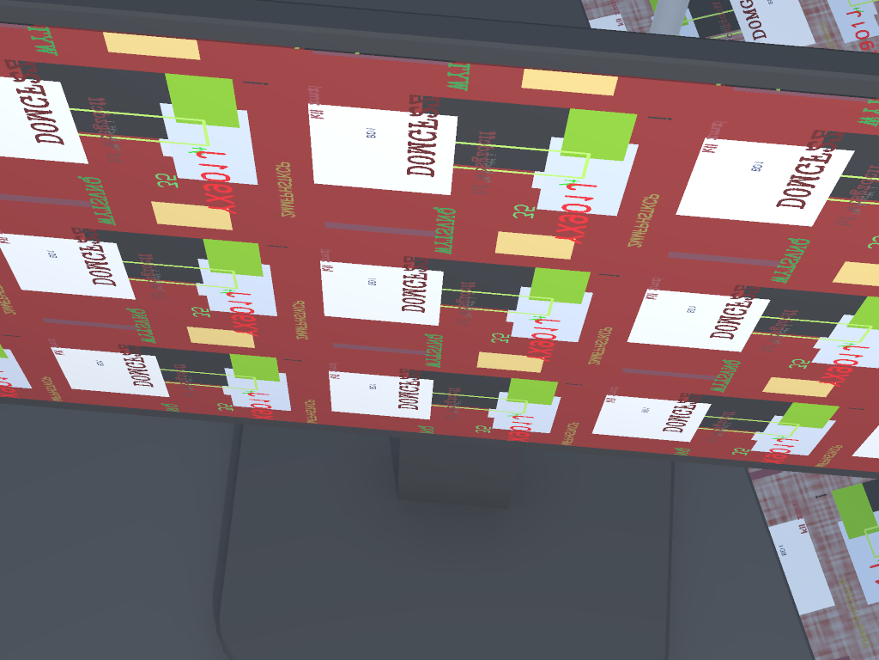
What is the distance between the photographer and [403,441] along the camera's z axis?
770mm

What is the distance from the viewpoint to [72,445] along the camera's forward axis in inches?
34.49

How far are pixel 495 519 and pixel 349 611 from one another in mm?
85

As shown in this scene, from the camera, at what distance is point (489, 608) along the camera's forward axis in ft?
2.77

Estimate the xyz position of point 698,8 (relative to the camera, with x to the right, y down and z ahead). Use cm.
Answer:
(29.4, -36.5, 197.0)

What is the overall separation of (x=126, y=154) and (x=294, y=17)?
0.09m

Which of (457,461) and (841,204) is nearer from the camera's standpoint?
(841,204)

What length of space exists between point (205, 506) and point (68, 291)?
28.1cm

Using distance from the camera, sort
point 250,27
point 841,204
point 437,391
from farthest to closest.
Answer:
point 437,391, point 841,204, point 250,27

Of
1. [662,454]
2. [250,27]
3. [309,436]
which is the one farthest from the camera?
[309,436]

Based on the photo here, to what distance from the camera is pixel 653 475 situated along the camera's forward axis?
87.0 cm

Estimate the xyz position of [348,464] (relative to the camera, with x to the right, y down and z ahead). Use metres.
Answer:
(-0.046, 0.067, 0.867)

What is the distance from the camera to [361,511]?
0.86 m

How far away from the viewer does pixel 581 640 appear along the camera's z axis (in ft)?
2.75

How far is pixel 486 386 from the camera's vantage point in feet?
2.17

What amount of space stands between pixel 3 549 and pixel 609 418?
33.7cm

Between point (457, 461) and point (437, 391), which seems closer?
point (437, 391)

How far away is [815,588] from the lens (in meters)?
1.74

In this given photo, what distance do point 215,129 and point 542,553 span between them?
16.68 inches

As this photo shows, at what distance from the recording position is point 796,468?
731 mm

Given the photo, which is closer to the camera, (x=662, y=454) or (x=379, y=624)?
(x=662, y=454)

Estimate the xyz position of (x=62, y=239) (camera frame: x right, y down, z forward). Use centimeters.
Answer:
(-12.2, -2.9, 56.2)

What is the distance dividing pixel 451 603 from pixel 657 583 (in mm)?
102
